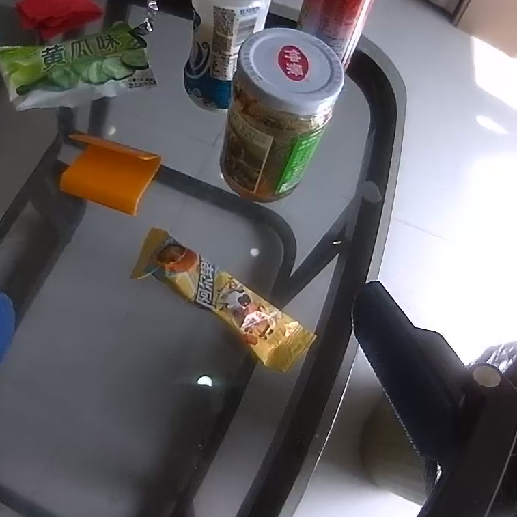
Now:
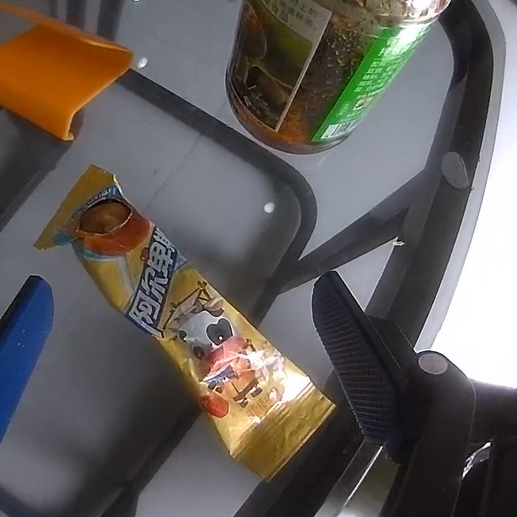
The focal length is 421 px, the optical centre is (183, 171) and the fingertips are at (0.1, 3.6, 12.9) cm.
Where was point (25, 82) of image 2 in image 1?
[101, 183]
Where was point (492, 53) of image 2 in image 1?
[396, 104]
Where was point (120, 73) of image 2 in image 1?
[155, 169]
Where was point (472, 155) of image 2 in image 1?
[382, 179]
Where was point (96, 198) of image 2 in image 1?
[163, 244]
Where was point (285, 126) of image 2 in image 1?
[259, 189]
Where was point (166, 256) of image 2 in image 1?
[209, 267]
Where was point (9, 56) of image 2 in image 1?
[84, 169]
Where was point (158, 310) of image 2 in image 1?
[211, 295]
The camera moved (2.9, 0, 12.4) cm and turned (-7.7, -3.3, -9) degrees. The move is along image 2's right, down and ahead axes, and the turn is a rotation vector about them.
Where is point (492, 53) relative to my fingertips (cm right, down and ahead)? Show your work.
Match in image 1: (396, 104)
Lens distortion: too large to triangulate
Depth ≈ 21.7 cm
Right of the camera ≈ 20.6 cm
Down from the camera ≈ -7.9 cm
From the fingertips = (right, down, depth) − fingertips = (20.6, -7.9, 21.7) − (0.1, 3.6, 12.9) = (20.5, -11.5, 8.8) cm
Is that point where the fingertips would close? no
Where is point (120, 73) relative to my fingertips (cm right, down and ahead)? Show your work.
Match in image 1: (155, 169)
Lens distortion: small
With the camera's turn undone = (155, 169) rotated by (7.7, 3.3, 9) degrees = (184, 110)
Parallax in x = 184 − 120 = 64 px
Pixels from centre = 184 − 183 = 1 px
Depth = (focal length × move right − pixels from centre × move ahead) ÷ parallax = (421 × 2.9 − 1 × 12.4) ÷ 64 = (1220.9 − 12.4) ÷ 64 = 1208.5 ÷ 64 = 18.9 cm
Right of the camera = (x − centre x) × depth ÷ focal length = (120 − 183) × 18.9 ÷ 421 = -2.8 cm
Down from the camera = (y − centre y) × depth ÷ focal length = (73 − 171) × 18.9 ÷ 421 = -4.4 cm
From the fingertips = (right, down, depth) − fingertips = (-2.8, -4.4, 18.9) − (0.1, 3.6, 12.9) = (-2.9, -8.0, 6.0) cm
Is that point where the fingertips would close? no
